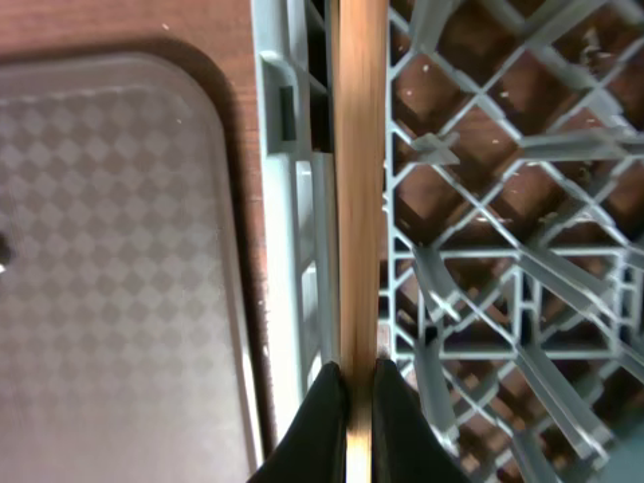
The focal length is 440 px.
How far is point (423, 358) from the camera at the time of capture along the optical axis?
0.227m

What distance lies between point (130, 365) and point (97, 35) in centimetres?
19.3

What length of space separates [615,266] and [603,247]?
0.011 m

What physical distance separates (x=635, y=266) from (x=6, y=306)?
35.9 cm

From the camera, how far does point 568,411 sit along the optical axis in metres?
0.168

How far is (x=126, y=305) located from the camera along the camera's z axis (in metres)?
0.270

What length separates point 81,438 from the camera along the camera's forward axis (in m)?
0.292

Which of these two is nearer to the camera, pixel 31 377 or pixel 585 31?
pixel 585 31

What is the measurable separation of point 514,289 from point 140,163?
21.7 cm

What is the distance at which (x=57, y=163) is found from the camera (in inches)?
10.26

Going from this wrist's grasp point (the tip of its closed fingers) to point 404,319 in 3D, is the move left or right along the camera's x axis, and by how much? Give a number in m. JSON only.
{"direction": "right", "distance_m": 0.040}

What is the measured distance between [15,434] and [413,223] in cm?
29.4

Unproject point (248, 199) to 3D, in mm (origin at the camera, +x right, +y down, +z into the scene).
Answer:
(-41, -24, 249)

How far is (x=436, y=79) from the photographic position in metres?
0.218

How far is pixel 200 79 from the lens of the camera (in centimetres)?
24.1

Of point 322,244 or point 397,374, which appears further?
point 322,244

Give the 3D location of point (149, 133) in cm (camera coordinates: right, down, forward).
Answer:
(-9.6, -6.1, 24.9)

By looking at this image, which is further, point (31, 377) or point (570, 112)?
point (31, 377)

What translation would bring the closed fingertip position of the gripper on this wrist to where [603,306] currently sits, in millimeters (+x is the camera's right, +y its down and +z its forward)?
(89, -13, 45)

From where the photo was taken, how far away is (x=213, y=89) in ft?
0.789

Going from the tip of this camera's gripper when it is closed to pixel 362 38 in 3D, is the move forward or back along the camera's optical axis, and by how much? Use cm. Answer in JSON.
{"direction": "back", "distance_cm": 2.7}

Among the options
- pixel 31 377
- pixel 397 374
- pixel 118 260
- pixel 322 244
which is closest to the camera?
pixel 397 374

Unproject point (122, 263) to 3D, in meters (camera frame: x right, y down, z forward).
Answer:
(-0.118, 0.013, 0.266)

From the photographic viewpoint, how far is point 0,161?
0.265 metres

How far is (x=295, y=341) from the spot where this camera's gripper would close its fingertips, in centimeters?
6.1

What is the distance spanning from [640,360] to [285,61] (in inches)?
8.47

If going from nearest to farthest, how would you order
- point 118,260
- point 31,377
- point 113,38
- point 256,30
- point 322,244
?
point 256,30 → point 322,244 → point 113,38 → point 118,260 → point 31,377
